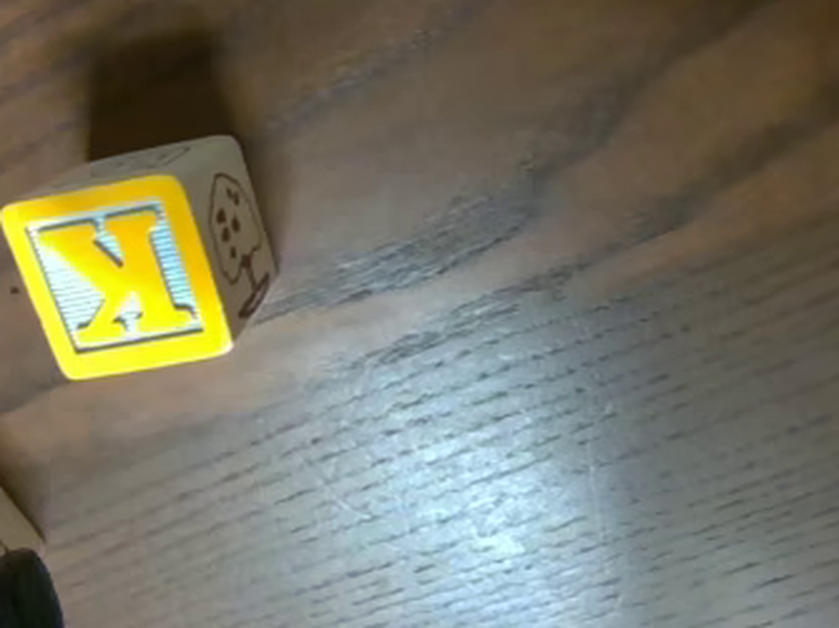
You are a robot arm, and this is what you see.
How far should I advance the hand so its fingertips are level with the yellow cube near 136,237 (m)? 0.044 m
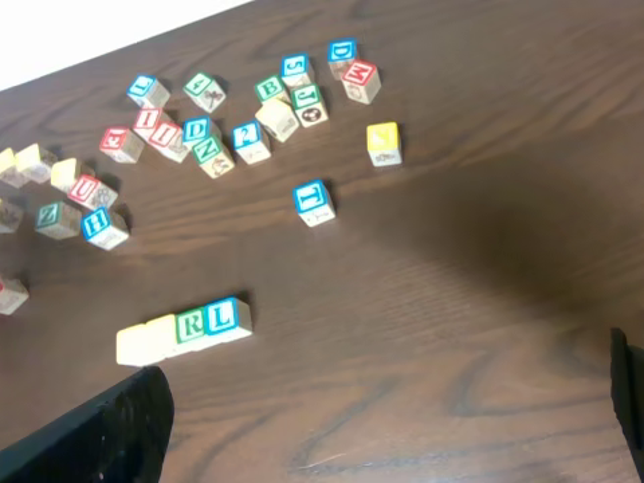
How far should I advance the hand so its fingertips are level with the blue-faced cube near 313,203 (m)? 0.320 m
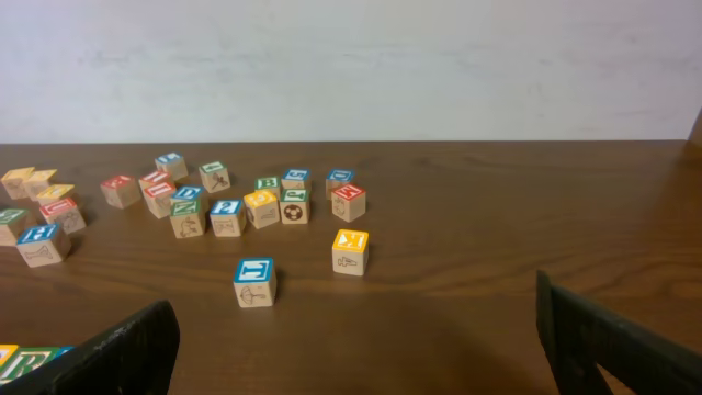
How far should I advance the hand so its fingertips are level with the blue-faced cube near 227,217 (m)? 0.264 m
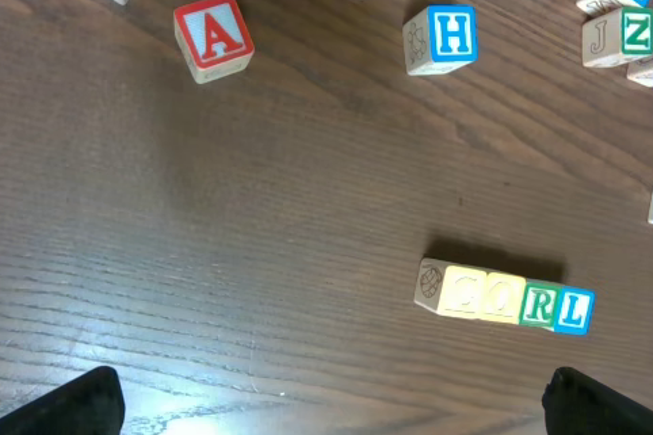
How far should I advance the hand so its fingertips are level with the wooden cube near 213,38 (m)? 0.154 m
